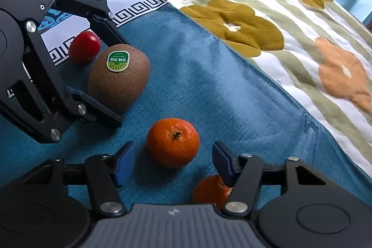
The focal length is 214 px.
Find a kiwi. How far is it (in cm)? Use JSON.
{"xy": [119, 78], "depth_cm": 16.5}
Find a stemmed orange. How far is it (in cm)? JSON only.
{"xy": [172, 142], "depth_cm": 14.8}
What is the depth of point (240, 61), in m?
0.230
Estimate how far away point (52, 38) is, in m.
0.221
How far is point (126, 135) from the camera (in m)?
0.175
